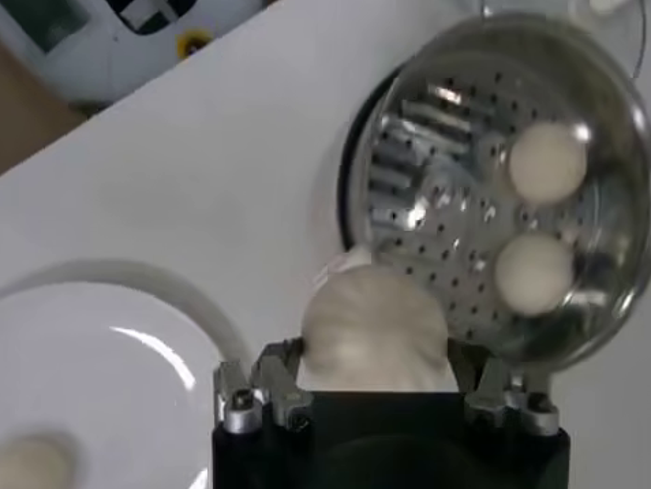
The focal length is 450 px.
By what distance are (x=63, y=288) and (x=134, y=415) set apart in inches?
6.05

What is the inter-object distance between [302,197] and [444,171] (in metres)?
0.186

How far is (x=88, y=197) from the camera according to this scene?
0.486m

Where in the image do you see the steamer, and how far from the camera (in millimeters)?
(643, 209), 408 millimeters

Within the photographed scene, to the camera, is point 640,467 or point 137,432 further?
point 640,467

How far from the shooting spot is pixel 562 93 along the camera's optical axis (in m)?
0.437

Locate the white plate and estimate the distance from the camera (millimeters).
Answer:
(90, 385), 484 millimeters

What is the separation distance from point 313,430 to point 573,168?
1.238ft

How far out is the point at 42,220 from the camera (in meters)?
0.476

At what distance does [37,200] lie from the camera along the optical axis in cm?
47.4

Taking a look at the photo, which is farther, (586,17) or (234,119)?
(586,17)

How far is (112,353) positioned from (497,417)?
444 millimetres

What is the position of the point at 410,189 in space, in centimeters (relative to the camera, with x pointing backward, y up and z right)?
(-40.9, 5.0, 7.8)

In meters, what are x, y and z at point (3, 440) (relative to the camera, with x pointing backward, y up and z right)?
(-0.465, -0.194, -0.318)

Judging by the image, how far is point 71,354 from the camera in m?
0.478

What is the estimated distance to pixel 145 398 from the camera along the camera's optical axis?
0.496 meters

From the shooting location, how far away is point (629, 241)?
41.8 cm

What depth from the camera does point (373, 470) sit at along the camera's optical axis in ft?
0.406

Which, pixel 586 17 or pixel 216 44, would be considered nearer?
pixel 216 44
